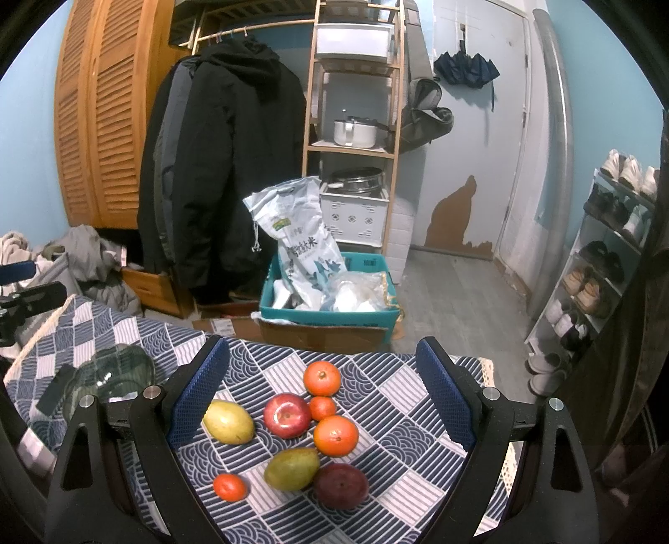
What distance is pixel 143,87 from the camera at? I need it in millimetres. Digits only. 506
What distance is pixel 428,310 from the camera at? I need it in millimetres. Digits only. 1185
What distance is pixel 378,243 from the camera at? I need it in millimetres. Digits only. 848
What distance is pixel 504,371 from the camera at? I need it in millimetres. Digits only. 838
What distance is pixel 420,320 from the camera at? I need it in millimetres. Digits only. 1122
What distance is pixel 441,77 from the camera at? I need it in millimetres. Digits only. 1084
is pixel 188,291 closer than 2400 mm to the camera Yes
